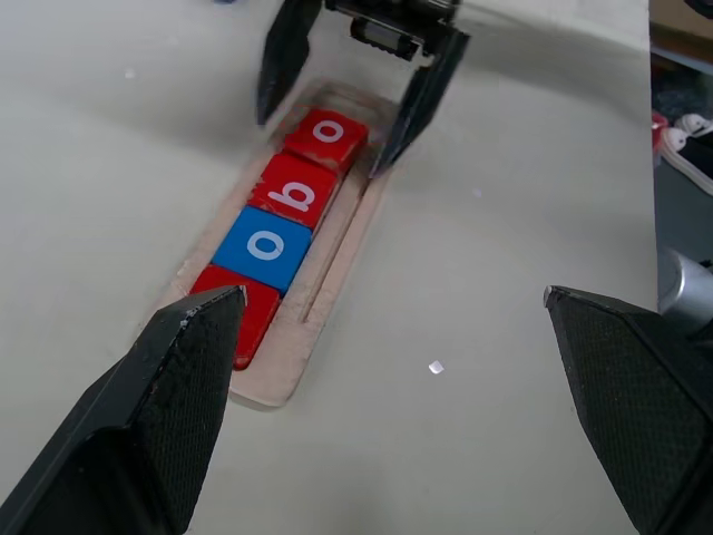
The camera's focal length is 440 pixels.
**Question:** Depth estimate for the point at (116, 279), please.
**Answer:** 169 mm.

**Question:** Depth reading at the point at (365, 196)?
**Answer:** 204 mm.

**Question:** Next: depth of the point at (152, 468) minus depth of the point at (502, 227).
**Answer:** -150 mm.

